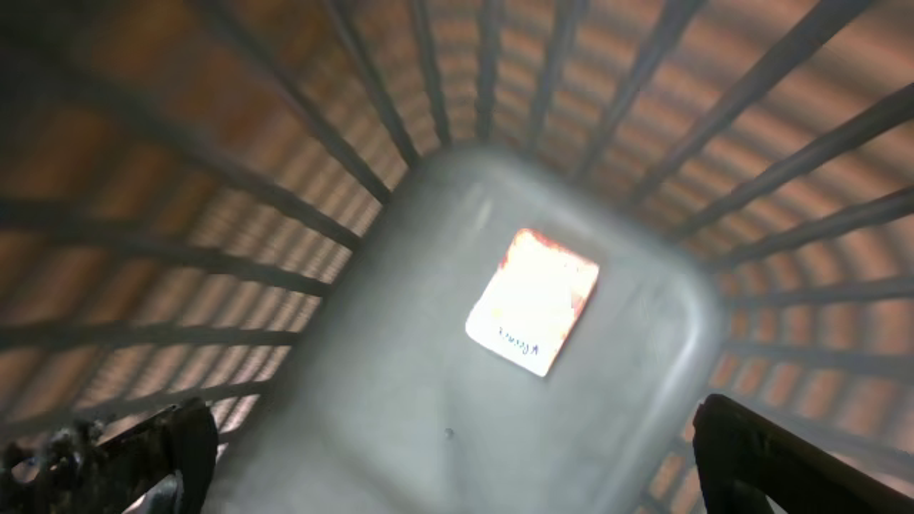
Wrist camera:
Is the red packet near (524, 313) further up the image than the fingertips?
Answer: yes
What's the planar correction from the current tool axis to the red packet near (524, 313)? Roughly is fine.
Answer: 0.04 m right; 0.09 m down
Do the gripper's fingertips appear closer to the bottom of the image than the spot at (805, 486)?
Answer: no
